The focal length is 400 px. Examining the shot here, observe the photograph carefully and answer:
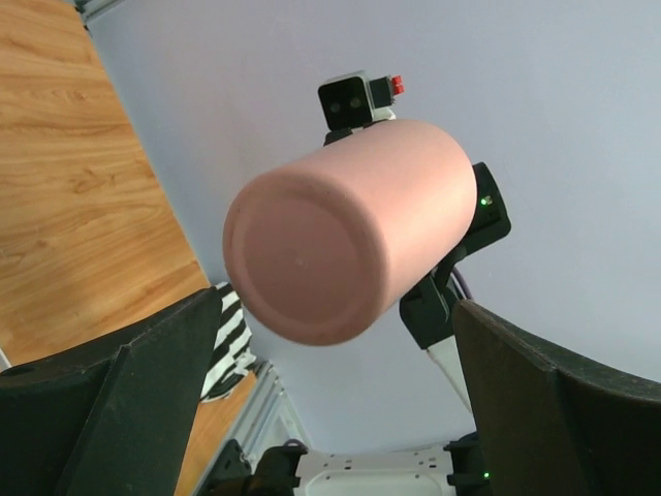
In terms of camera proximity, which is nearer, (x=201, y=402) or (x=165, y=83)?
(x=201, y=402)

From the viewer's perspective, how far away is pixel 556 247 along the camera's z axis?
0.680 meters

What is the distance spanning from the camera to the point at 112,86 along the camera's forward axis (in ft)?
2.148

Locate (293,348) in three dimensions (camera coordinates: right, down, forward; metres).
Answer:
(-0.089, 0.201, 0.836)

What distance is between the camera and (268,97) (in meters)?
0.690

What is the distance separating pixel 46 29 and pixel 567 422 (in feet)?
2.442

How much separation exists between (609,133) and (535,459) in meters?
0.693

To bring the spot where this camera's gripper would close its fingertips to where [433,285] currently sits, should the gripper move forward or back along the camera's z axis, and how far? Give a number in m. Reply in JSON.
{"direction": "forward", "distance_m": 0.223}

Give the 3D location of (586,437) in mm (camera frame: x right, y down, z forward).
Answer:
(43, 32, 68)

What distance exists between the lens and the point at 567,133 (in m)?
0.628

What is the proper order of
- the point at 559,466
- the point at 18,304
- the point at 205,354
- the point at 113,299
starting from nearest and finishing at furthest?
the point at 559,466 → the point at 205,354 → the point at 18,304 → the point at 113,299

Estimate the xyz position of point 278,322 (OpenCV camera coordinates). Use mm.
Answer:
(-20, 24, 136)

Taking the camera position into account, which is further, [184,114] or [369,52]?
[184,114]

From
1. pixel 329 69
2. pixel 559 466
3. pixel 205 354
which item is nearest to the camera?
pixel 559 466

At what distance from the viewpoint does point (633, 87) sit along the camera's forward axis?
1.948 feet

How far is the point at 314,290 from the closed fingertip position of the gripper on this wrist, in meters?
0.023

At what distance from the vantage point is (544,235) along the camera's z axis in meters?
0.678

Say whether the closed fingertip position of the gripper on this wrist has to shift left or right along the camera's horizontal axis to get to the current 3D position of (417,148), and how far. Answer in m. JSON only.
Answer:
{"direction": "right", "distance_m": 0.036}

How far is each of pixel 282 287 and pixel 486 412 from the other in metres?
0.071

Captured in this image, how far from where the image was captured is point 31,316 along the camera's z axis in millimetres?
412

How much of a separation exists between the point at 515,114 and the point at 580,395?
2.158 feet

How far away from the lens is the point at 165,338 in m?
0.103

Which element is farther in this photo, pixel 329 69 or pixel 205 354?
pixel 329 69

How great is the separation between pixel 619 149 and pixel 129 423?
749 mm

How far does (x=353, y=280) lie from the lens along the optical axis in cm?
12.3

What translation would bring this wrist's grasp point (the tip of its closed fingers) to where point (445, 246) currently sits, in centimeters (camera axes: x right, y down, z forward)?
(4.8, -2.1, 2.6)

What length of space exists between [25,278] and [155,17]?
502 mm
